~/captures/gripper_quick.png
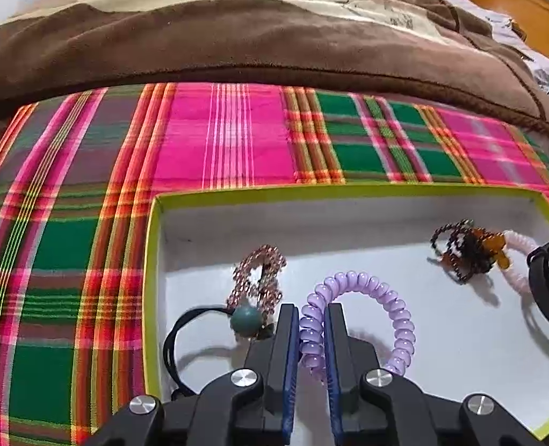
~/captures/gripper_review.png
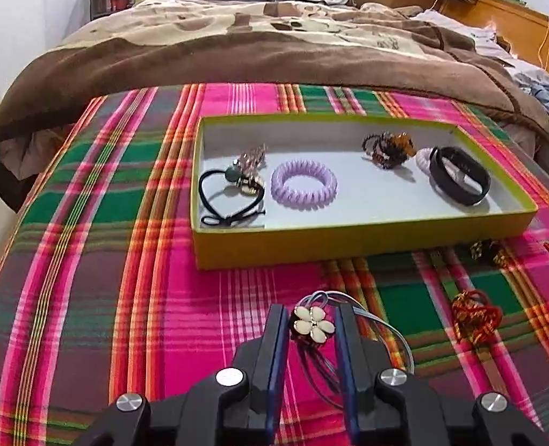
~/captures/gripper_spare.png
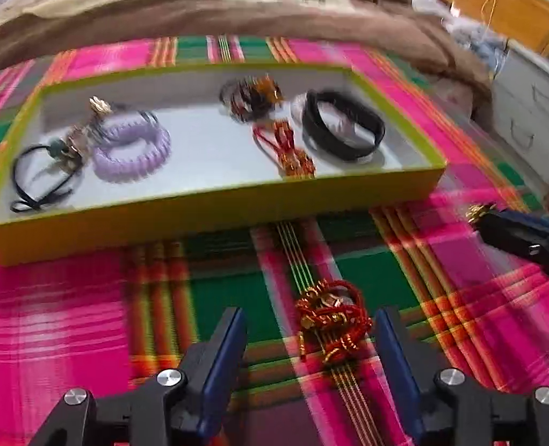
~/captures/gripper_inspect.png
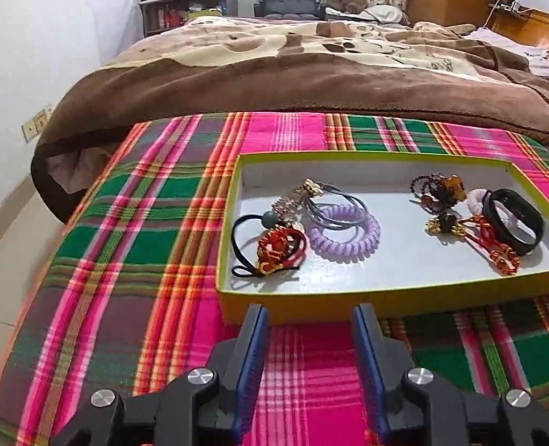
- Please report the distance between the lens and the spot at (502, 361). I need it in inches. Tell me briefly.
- About 6.2 inches from the camera.
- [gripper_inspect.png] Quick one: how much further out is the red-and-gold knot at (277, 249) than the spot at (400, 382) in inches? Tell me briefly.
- Around 5.9 inches, I think.
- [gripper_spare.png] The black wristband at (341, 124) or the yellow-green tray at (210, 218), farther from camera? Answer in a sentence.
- I think the black wristband.
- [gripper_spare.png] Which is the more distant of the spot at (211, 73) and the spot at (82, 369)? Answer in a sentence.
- My answer is the spot at (211, 73).
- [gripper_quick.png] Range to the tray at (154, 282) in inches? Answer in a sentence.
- I'd say 5.1 inches.
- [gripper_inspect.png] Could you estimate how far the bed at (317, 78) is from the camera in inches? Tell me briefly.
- Approximately 29.0 inches.
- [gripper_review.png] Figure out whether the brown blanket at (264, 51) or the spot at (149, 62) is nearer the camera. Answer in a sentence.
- It's the spot at (149, 62).
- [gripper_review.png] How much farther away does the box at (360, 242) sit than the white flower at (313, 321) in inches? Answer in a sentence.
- The box at (360, 242) is 3.4 inches farther back.
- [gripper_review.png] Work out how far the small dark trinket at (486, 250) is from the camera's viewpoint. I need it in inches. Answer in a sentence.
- I'd say 8.5 inches.
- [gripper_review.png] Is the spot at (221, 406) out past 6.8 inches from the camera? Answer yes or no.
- no
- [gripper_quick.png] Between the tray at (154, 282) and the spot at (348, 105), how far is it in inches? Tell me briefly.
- Roughly 9.4 inches.
